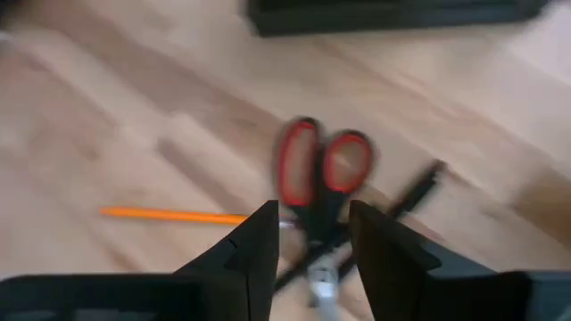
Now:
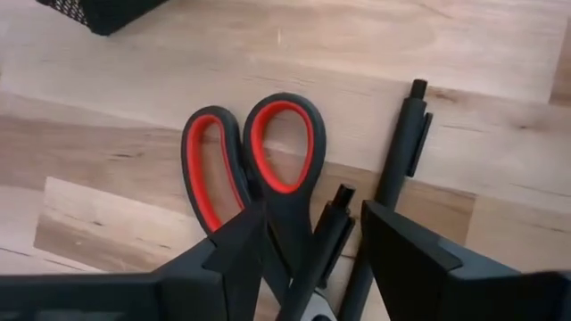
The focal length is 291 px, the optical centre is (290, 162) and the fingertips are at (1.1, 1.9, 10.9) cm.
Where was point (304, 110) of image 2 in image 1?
[368, 147]
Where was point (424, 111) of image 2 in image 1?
[432, 177]
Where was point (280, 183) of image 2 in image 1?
[332, 183]
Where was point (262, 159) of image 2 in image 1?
[329, 164]
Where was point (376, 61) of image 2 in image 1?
[425, 139]
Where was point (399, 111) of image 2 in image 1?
[423, 173]
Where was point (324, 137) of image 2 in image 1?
[372, 167]
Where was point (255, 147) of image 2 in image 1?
[328, 155]
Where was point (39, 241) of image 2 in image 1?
[160, 149]
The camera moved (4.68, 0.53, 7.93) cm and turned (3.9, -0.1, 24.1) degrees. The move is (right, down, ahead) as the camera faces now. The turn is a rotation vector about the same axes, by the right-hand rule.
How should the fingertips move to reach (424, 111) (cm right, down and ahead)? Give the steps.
In image 1: (432, 177)
Lens distortion: small
With the camera's turn undone = (432, 177) rotated by (-3.9, 0.1, -24.1) degrees = (430, 137)
Parallax in y = 137 − 111 = 26 px
Pixels from centre = 137 − 162 = -25 px
Depth = (focal length × move down − pixels from centre × move ahead) ÷ parallax = (291 × 0.53 − (-25) × 7.93) ÷ 26 = (154.23 − (-198.25)) ÷ 26 = 352.48 ÷ 26 = 13.6 cm
Right of the camera = (x − centre x) × depth ÷ focal length = (424 − 290) × 13.6 ÷ 291 = 6.3 cm
Down from the camera = (y − centre y) × depth ÷ focal length = (111 − 162) × 13.6 ÷ 291 = -2.4 cm
Offset = (right, down, depth) − fingertips = (6.3, -2.4, 13.6) − (1.1, 1.9, 10.9) = (5.2, -4.3, 2.7) cm
Between the fingers? no
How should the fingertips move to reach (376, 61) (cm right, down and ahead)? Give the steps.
In image 1: (425, 139)
Lens distortion: small
With the camera's turn undone = (425, 139) rotated by (-3.9, 0.1, -24.1) degrees = (407, 106)
Parallax in y = 106 − 61 = 45 px
Pixels from centre = 106 − 162 = -56 px
Depth = (focal length × move down − pixels from centre × move ahead) ÷ parallax = (291 × 0.53 − (-56) × 7.93) ÷ 45 = (154.23 − (-444.08)) ÷ 45 = 598.31 ÷ 45 = 13.3 cm
Right of the camera = (x − centre x) × depth ÷ focal length = (376 − 290) × 13.3 ÷ 291 = 3.9 cm
Down from the camera = (y − centre y) × depth ÷ focal length = (61 − 162) × 13.3 ÷ 291 = -4.6 cm
Offset = (right, down, depth) − fingertips = (3.9, -4.6, 13.3) − (1.1, 1.9, 10.9) = (2.8, -6.5, 2.4) cm
Between the fingers? no
